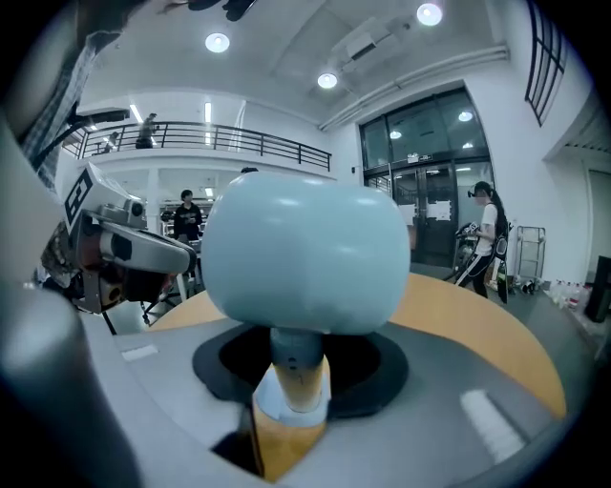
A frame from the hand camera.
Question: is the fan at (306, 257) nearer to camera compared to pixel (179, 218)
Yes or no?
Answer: yes

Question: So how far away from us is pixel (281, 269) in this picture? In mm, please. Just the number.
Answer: 46

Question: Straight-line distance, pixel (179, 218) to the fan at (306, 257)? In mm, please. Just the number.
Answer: 2233

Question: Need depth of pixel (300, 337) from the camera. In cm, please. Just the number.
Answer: 6.3

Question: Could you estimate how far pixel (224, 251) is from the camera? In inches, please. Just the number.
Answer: 1.9

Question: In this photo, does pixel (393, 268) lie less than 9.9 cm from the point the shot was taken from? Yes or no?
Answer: yes

